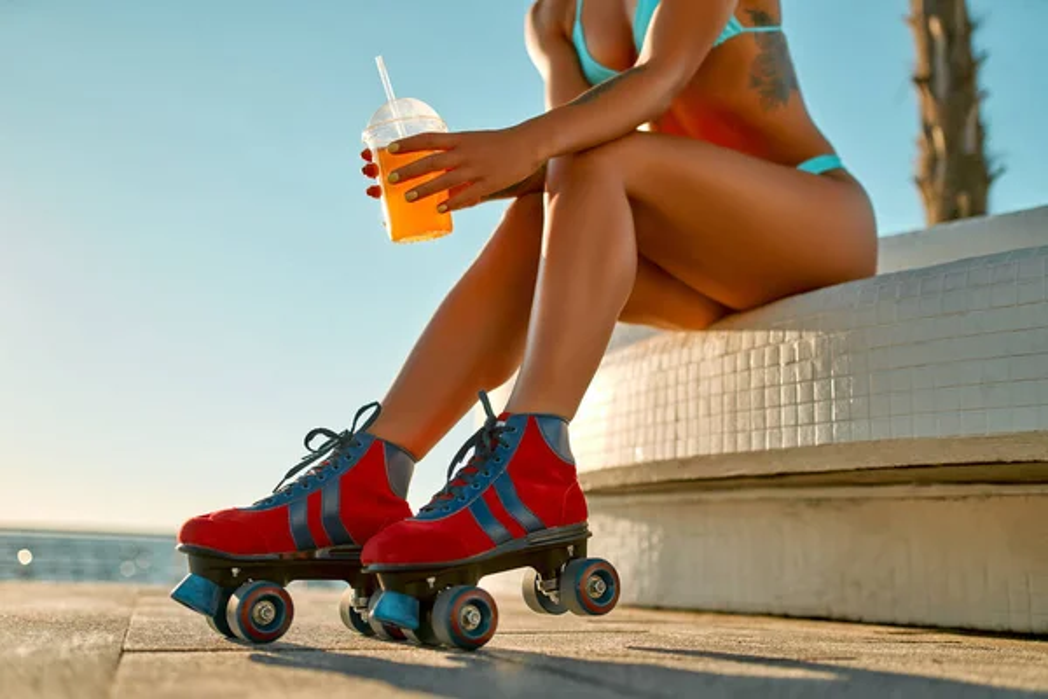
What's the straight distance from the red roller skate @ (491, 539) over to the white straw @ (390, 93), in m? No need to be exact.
0.5
